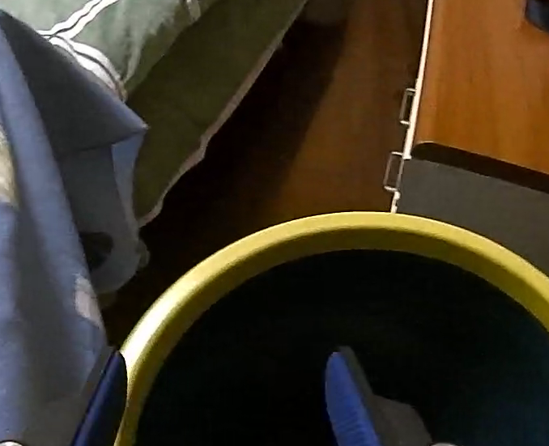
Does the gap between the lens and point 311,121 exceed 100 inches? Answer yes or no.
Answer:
no
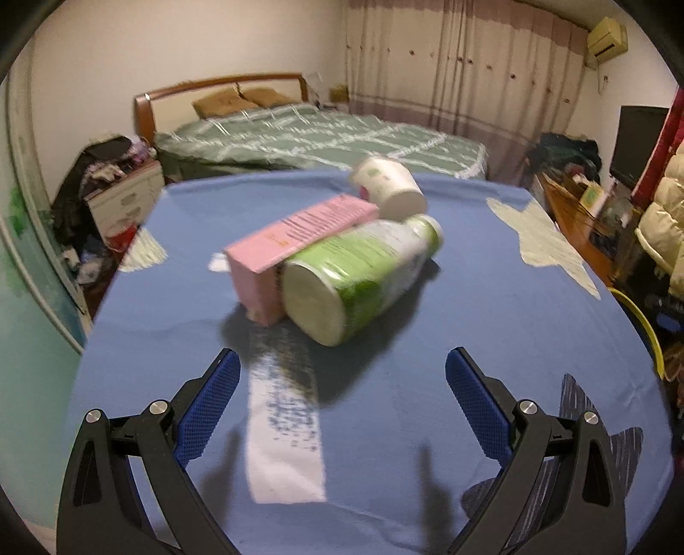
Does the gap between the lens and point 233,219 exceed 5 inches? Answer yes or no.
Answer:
yes
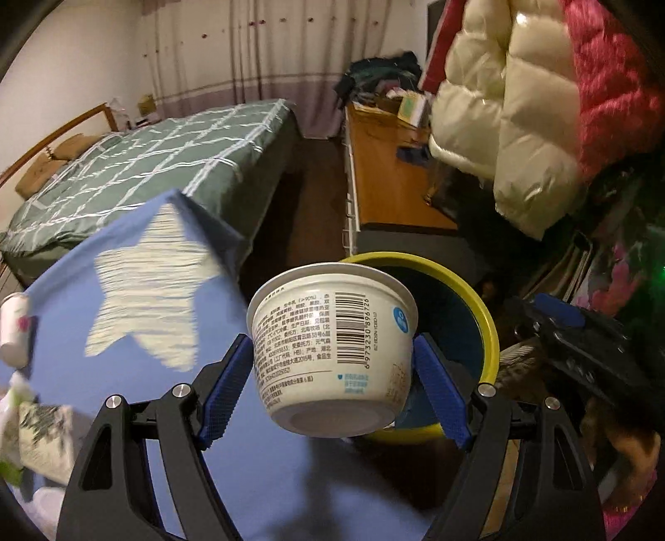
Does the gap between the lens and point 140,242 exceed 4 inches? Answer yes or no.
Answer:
yes
